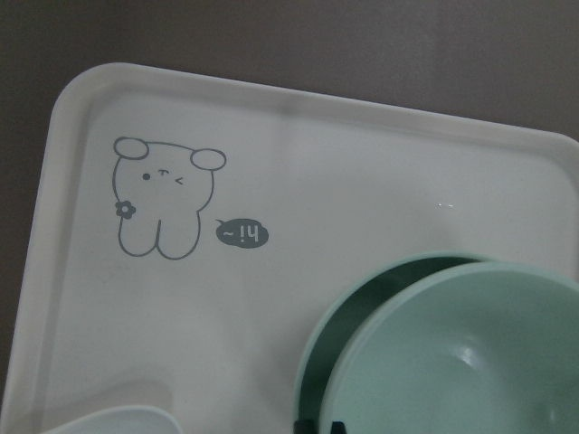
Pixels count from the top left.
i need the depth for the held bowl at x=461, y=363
0.200 meters

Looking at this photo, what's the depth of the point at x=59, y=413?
0.214 meters

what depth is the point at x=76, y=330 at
0.218 meters

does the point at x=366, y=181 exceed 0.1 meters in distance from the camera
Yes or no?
yes

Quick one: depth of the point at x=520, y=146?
0.248 meters

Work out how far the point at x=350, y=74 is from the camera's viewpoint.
0.242 meters

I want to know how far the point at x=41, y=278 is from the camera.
0.214 meters

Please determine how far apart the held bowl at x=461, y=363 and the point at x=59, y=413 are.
0.203 meters

